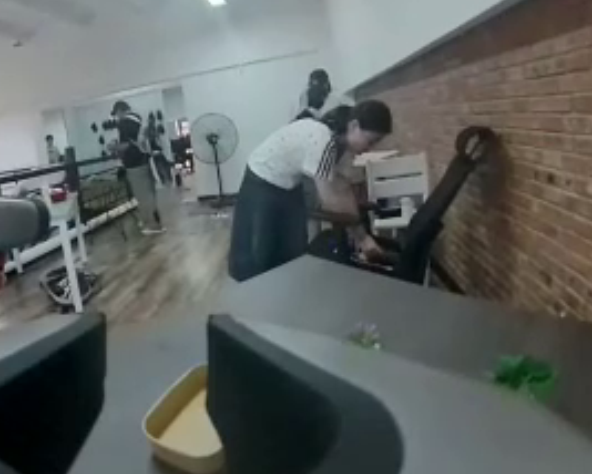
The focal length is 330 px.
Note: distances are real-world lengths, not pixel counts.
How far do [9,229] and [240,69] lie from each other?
203.31 inches

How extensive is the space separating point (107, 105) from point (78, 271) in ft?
10.018

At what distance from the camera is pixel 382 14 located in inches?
86.74

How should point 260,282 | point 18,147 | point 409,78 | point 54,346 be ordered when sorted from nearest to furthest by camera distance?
1. point 54,346
2. point 260,282
3. point 409,78
4. point 18,147

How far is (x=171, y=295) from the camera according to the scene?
8.064ft

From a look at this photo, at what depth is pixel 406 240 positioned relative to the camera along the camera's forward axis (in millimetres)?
1696

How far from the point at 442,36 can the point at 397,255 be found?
103.9cm

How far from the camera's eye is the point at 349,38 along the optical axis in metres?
3.514

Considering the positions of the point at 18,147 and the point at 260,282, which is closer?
the point at 260,282

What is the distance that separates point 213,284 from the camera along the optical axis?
8.701 feet

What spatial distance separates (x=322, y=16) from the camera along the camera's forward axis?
4440 mm

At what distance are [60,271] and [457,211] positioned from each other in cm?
296.6

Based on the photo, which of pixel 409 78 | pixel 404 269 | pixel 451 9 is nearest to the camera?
pixel 451 9

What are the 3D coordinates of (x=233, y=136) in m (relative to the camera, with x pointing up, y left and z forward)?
(1.528, 0.891, 4.940)

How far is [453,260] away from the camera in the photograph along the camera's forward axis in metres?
2.240

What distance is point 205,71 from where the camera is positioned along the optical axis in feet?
14.962

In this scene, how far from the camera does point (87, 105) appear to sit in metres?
4.110

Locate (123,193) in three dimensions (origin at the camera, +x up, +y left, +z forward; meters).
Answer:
(0.595, 2.600, 4.629)

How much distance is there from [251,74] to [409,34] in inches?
131.73

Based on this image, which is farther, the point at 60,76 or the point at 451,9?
the point at 60,76

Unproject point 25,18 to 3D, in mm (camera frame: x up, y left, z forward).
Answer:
(3157, 3764, 3043)

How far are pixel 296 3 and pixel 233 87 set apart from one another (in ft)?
5.260

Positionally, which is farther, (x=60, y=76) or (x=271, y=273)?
(x=60, y=76)
